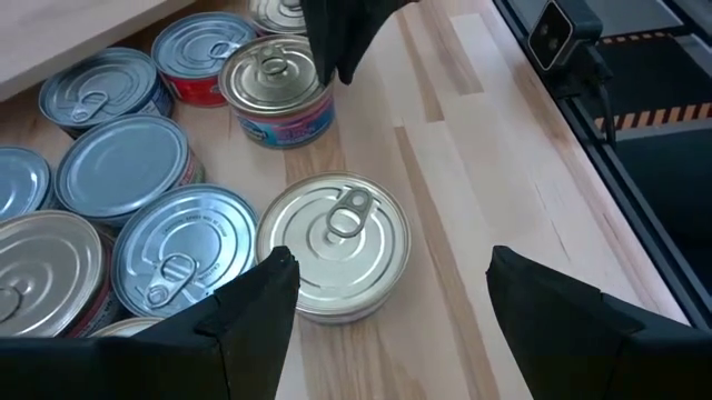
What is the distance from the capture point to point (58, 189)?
23.4 centimetres

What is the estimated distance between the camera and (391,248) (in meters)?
0.198

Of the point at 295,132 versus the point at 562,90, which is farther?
the point at 562,90

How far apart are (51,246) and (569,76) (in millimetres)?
390

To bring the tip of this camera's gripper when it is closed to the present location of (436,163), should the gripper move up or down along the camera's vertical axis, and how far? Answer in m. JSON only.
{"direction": "up", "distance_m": 0.050}

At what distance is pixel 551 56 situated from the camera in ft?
0.991

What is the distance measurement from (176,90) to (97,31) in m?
0.078

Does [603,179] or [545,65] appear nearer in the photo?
[603,179]

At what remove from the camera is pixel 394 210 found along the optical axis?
211mm

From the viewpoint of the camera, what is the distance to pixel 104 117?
0.267m

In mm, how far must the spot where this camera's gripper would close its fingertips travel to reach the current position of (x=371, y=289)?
82

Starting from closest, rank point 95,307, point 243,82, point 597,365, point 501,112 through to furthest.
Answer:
point 597,365 → point 95,307 → point 243,82 → point 501,112

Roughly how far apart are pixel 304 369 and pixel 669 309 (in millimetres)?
226

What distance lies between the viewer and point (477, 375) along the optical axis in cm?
20.4

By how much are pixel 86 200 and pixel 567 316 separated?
27.2 centimetres

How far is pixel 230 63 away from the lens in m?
0.275

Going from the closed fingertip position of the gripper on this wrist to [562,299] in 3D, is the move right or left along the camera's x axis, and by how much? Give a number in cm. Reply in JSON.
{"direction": "right", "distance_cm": 3.1}

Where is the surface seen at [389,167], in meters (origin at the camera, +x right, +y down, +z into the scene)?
(0.024, -0.028, 0.277)

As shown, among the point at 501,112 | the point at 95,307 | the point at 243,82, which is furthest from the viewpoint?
the point at 501,112

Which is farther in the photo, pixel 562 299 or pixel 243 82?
pixel 243 82

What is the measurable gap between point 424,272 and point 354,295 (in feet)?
0.217

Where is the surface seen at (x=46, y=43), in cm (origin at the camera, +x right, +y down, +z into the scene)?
(-25.0, -12.8, 28.5)

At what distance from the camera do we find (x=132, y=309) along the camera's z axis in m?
0.193

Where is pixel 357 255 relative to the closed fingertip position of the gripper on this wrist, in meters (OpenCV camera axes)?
(-0.011, 0.009, 0.088)

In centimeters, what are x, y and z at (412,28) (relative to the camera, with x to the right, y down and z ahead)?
(5.3, -17.7, 36.2)

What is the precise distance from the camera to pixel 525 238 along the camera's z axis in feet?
0.806

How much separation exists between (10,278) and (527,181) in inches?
12.98
